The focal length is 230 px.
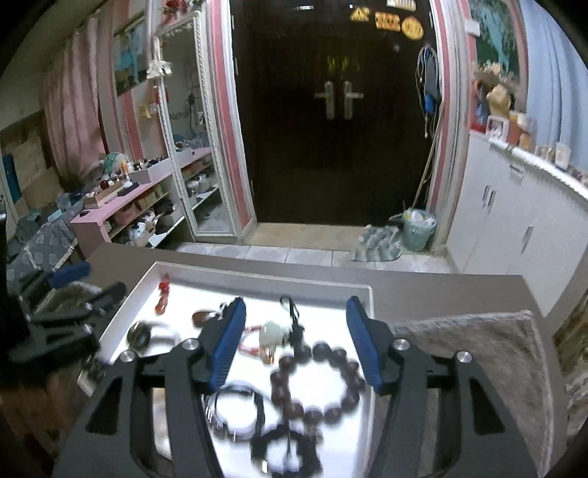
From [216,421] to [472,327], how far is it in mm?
323

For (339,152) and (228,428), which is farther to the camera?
(339,152)

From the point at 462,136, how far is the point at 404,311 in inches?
51.61

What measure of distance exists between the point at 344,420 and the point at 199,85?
1.591 metres

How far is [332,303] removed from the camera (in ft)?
0.905

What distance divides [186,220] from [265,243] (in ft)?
2.186

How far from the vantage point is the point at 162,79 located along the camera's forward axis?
1036 millimetres

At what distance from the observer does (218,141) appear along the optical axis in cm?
130.0

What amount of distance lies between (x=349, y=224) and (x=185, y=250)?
1.360m

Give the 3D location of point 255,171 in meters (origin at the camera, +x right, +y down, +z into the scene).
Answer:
(-0.306, -0.553, 1.717)

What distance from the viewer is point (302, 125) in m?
1.434

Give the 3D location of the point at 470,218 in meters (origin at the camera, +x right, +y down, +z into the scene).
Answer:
(1.030, -0.138, 1.027)

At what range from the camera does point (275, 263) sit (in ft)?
1.174

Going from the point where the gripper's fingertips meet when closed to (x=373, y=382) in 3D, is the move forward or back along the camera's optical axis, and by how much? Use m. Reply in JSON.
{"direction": "back", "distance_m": 0.061}

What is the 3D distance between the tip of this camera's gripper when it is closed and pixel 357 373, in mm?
124

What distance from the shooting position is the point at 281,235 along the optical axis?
1.797 metres

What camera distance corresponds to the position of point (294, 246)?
5.494ft

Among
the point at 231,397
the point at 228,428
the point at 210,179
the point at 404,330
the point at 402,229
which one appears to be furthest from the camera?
the point at 210,179

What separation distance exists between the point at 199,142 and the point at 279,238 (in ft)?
3.584

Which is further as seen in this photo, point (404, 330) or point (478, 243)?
point (478, 243)

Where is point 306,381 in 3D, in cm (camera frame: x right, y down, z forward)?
(1.2, 14.2, 20.0)

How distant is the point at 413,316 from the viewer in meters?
0.252

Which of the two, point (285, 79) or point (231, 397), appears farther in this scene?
point (285, 79)

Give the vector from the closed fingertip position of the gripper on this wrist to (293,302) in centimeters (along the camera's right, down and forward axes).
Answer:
(-0.3, 4.2, 15.4)

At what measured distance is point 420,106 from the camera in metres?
1.154

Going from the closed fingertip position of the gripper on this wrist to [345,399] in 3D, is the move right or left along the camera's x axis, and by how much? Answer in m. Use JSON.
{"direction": "right", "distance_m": 0.046}

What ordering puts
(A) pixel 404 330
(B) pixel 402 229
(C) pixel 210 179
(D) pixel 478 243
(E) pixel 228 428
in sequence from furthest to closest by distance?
(C) pixel 210 179 → (B) pixel 402 229 → (D) pixel 478 243 → (A) pixel 404 330 → (E) pixel 228 428
